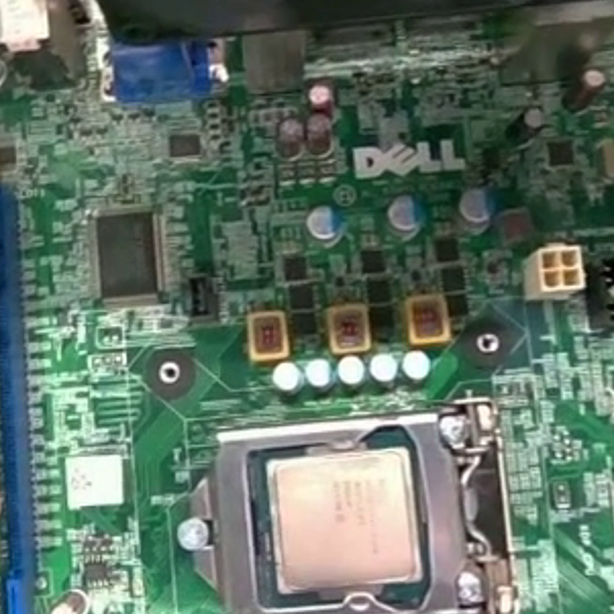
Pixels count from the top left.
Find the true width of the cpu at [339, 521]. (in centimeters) 3.3
